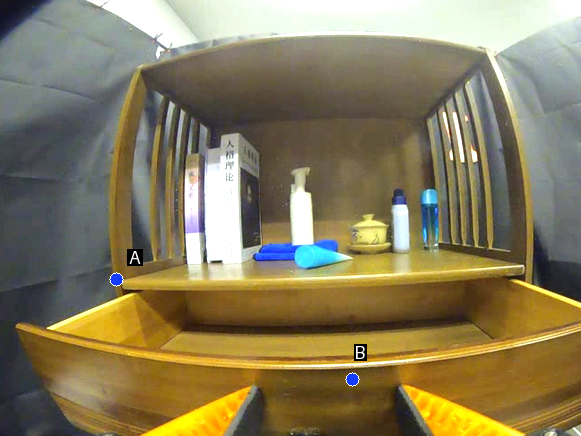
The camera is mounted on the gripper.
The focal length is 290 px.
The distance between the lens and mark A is three hundred forty-five millimetres.
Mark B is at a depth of one hundred twenty-seven millimetres.
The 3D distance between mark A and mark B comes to three hundred fifty millimetres.
